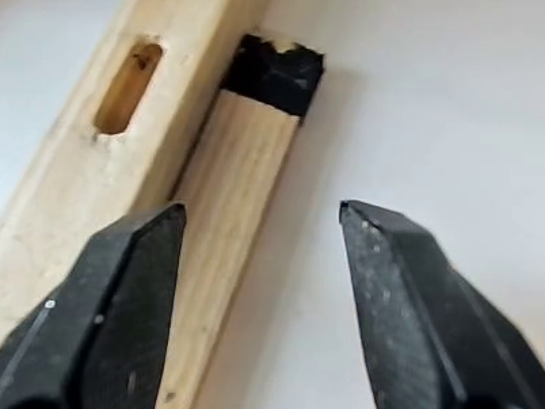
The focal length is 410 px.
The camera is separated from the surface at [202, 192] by 12.5 cm.
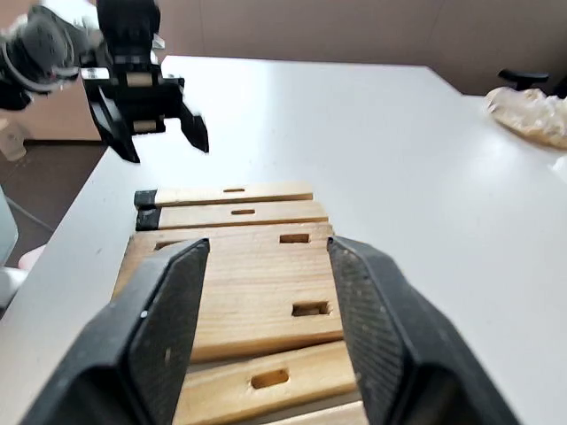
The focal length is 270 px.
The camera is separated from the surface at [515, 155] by 47.5 cm.
